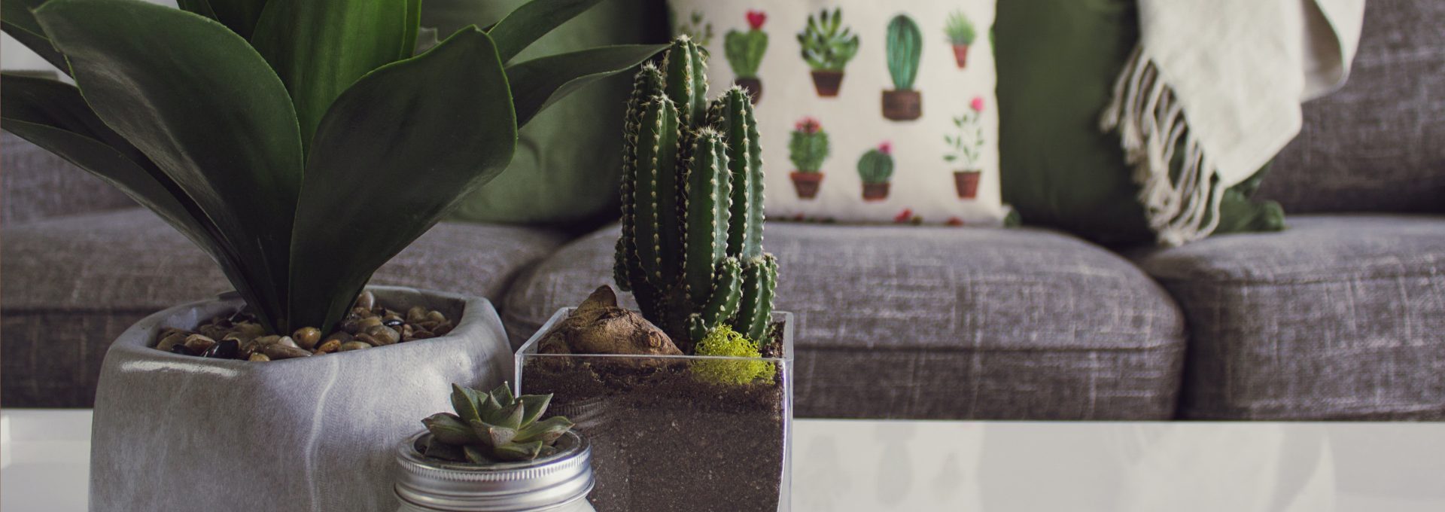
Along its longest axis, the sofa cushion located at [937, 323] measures 2.1 feet.
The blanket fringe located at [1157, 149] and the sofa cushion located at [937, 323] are 1.5 feet apart.
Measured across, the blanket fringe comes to 0.3 feet.
